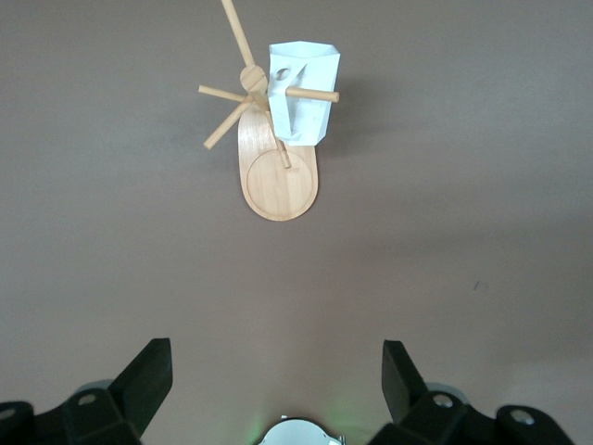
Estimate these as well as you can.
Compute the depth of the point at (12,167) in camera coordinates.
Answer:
64.7 centimeters.
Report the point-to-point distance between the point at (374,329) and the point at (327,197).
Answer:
27.7 centimeters.
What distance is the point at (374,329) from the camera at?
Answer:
70.5 centimeters.
